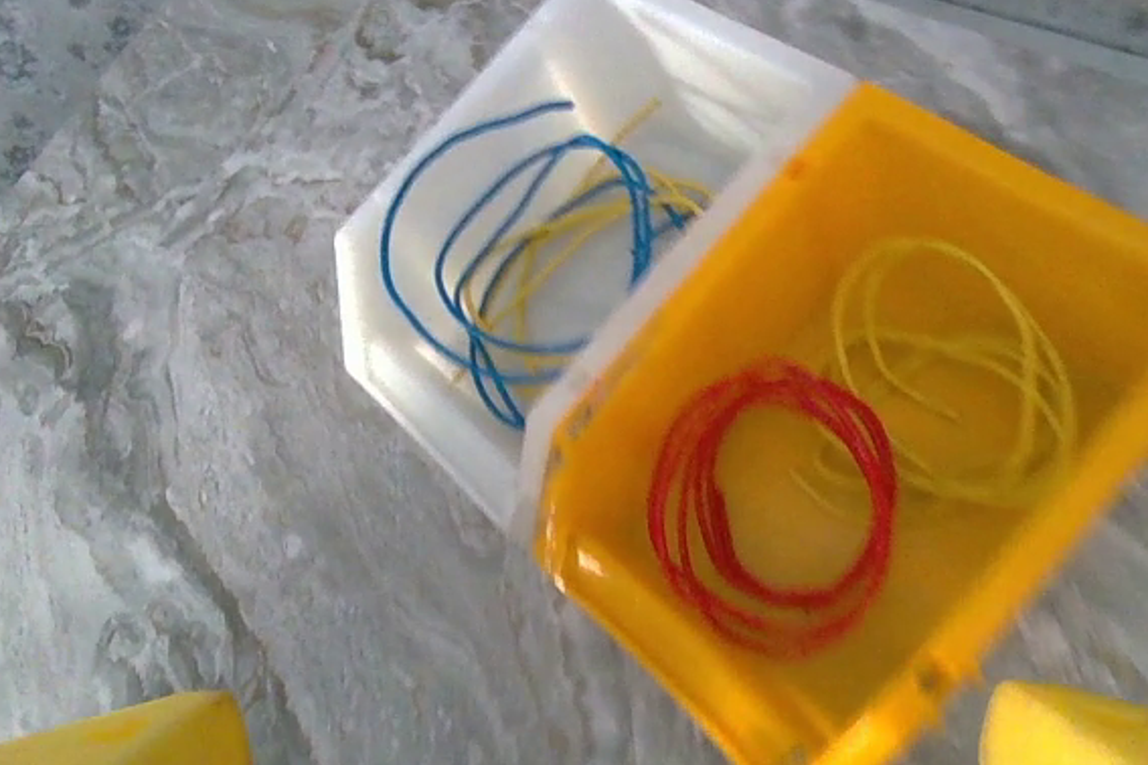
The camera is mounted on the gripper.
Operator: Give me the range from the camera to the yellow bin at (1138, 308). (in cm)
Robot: Roughly 20.0 cm.
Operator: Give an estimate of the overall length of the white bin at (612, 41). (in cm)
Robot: Around 18.5 cm, longest side.
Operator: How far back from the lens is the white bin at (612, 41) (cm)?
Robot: Somewhere near 29.7 cm.
